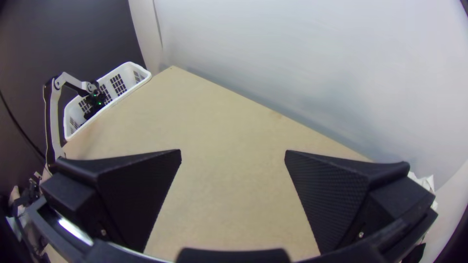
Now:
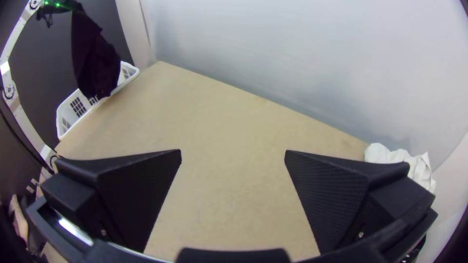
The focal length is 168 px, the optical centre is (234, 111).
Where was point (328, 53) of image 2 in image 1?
[343, 70]
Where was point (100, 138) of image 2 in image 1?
[108, 142]
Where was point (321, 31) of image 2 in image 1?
[338, 48]
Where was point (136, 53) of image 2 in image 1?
[148, 56]
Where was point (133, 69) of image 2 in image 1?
[144, 72]
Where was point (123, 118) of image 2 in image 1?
[133, 123]
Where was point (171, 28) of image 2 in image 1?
[185, 33]
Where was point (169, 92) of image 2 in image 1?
[181, 100]
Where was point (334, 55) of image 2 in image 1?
[350, 72]
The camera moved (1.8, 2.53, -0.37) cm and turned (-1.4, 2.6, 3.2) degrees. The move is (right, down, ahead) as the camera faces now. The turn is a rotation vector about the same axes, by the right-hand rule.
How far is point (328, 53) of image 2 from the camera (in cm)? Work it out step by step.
In image 1: (343, 70)
Lens distortion: too large to triangulate
Estimated depth ≈ 43.9 cm
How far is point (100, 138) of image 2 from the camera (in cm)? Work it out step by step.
In image 1: (108, 142)
Lens distortion: too large to triangulate
Estimated depth ≈ 44.5 cm
